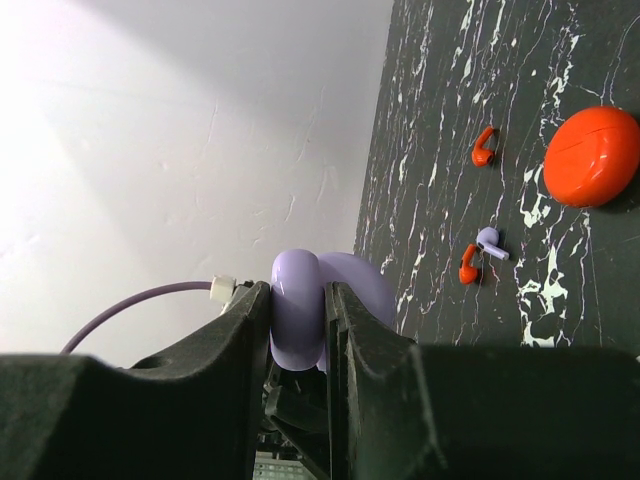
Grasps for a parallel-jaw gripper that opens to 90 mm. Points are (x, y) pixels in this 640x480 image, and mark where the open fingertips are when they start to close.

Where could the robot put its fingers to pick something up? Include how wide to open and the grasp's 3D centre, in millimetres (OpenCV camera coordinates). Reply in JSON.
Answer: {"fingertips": [[473, 172], [505, 136]], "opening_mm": 47, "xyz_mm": [133, -70, 309]}

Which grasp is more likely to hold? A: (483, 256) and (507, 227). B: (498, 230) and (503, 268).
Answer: A

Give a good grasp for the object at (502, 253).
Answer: [[487, 260], [506, 225]]

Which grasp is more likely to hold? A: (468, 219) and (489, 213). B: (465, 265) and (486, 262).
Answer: B

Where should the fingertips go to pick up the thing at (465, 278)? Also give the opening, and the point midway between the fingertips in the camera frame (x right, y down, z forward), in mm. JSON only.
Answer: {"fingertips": [[465, 291], [485, 259]], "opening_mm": 37, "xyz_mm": [120, 25, 305]}

